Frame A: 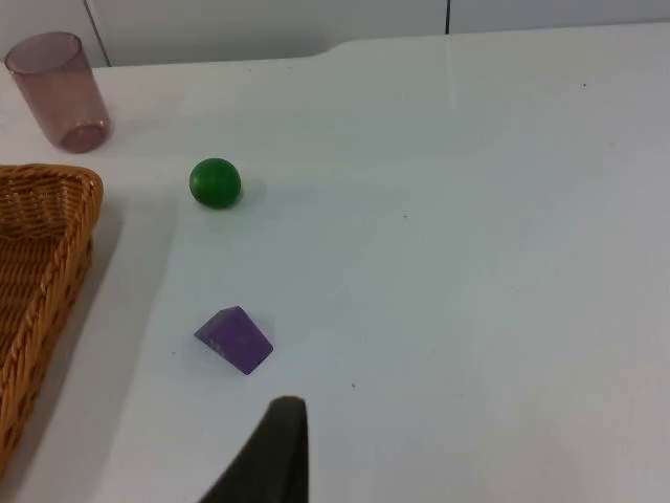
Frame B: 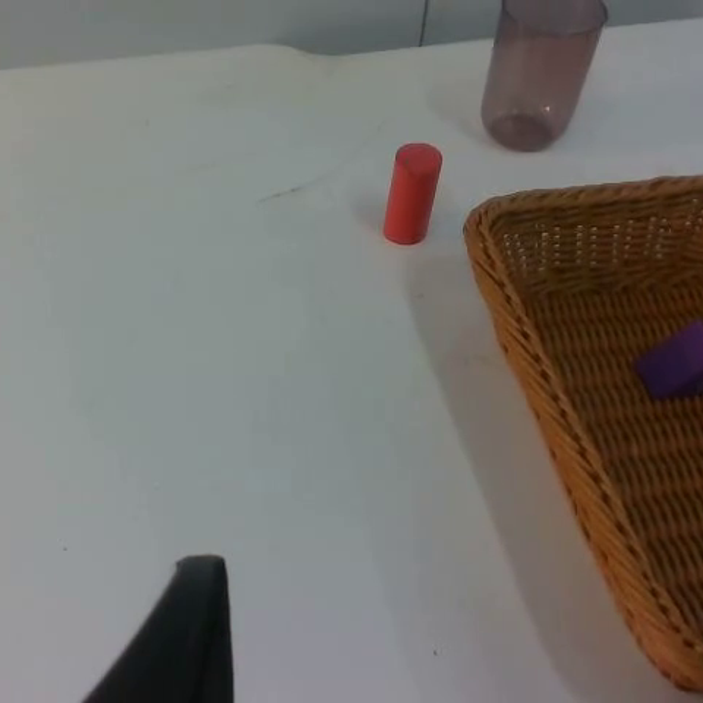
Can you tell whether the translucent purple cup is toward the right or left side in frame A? Left.
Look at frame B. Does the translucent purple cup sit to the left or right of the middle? Right.
